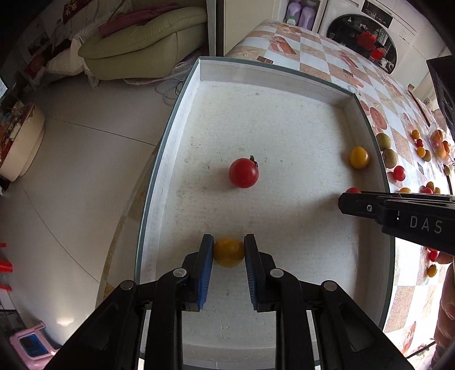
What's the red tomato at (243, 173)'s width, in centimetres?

2.3 centimetres.

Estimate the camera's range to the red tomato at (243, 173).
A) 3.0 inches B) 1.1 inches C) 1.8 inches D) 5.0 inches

D) 5.0 inches

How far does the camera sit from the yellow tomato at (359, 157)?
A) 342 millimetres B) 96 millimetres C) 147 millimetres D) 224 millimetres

C) 147 millimetres

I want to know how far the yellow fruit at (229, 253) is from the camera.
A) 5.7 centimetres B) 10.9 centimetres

B) 10.9 centimetres

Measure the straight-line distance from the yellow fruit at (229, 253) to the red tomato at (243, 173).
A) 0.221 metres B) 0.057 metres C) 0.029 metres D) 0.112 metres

B) 0.057 metres

